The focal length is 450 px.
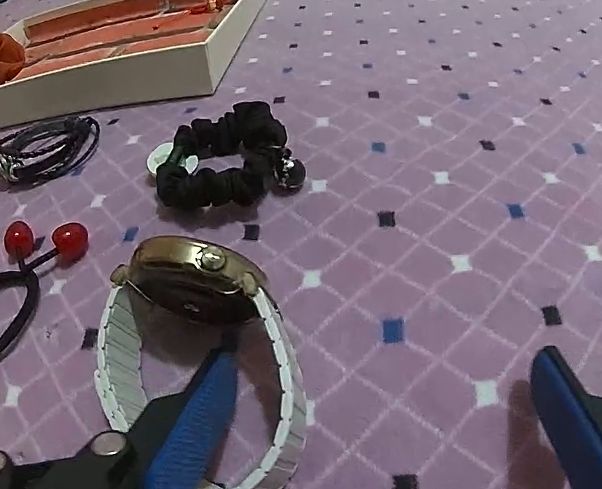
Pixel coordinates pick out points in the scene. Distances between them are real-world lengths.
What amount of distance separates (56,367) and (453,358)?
0.135 m

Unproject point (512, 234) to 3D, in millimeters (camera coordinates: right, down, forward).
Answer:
(81, -4, 160)

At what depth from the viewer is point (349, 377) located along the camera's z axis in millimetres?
129

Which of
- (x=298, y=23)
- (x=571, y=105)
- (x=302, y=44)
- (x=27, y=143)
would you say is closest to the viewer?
(x=571, y=105)

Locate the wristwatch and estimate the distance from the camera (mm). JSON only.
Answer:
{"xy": [194, 283], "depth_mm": 122}

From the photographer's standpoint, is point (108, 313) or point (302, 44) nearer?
point (108, 313)

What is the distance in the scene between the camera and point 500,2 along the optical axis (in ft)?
1.264

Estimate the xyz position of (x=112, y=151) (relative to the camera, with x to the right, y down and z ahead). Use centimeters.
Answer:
(-10.6, -5.0, 23.1)

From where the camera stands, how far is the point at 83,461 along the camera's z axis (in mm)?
71

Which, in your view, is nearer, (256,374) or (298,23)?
(256,374)

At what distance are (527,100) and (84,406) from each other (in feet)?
0.882

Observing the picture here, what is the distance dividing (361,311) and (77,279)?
0.114m

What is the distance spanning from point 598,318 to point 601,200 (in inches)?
2.70

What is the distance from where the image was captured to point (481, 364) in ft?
0.408

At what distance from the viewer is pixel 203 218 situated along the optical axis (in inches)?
7.26

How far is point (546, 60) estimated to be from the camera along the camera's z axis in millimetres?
278

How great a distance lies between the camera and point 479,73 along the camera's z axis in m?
0.263

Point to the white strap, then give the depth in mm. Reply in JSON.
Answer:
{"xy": [292, 393], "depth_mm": 102}

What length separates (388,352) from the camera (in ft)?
0.434
